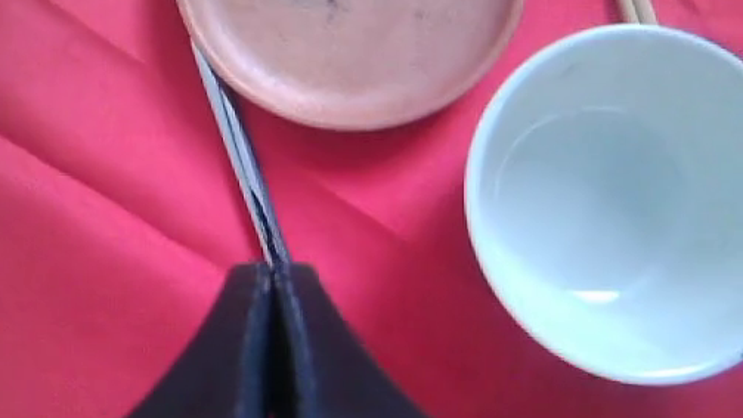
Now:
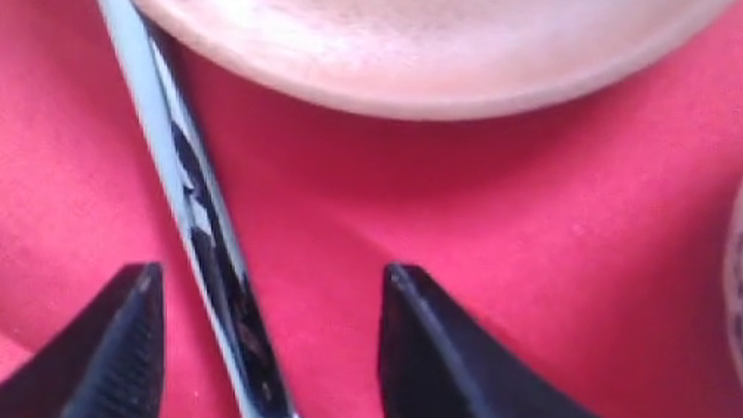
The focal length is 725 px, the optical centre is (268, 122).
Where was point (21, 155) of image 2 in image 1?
[168, 149]
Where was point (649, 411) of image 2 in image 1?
[453, 264]
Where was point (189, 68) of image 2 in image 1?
[244, 109]
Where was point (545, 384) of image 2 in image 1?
on the gripper
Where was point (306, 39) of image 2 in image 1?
[298, 96]
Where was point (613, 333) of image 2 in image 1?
[437, 229]
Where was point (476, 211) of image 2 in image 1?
[375, 175]
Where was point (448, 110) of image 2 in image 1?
[359, 126]
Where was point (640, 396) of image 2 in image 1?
[449, 257]
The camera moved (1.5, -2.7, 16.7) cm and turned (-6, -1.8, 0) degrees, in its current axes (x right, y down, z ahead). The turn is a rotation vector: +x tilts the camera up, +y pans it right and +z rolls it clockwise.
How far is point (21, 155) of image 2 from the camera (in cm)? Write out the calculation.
Same point in image 1: (168, 149)
Lens distortion: small
Corrected for the turn = (168, 149) rotated by (6, 1.8, 0) degrees = (191, 73)
Parallax in x = 191 - 21 = 170 px
Pixels from centre = 191 - 268 = -77 px
Depth = (focal length * move right - pixels from centre * move ahead) / parallax = (725 * 1.5 - (-77) * 16.7) / 170 = (1087.5 - (-1285.9)) / 170 = 2373.4 / 170 = 14.0 cm
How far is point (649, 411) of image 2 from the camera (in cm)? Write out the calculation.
Same point in image 1: (453, 264)
Lens distortion: small
Corrected for the turn = (453, 264) rotated by (6, 1.8, 0) degrees = (475, 187)
Parallax in y = 187 - 411 = -224 px
Pixels from centre = 187 - 122 = 65 px
Depth = (focal length * move down - pixels from centre * move ahead) / parallax = (725 * (-2.7) - 65 * 16.7) / (-224) = (-1957.5 - 1085.5) / (-224) = -3043 / (-224) = 13.6 cm
